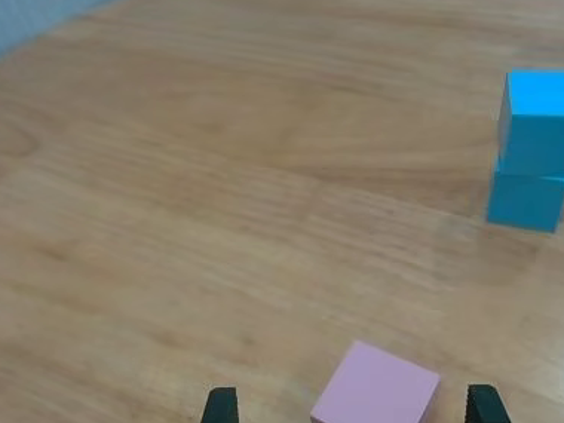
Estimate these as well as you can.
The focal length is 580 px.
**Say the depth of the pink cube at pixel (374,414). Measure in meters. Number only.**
0.167

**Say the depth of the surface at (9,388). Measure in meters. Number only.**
0.227

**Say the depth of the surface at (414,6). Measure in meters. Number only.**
0.406

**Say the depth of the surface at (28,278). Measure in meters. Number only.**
0.269

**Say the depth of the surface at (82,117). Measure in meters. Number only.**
0.360

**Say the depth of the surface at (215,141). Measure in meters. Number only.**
0.325

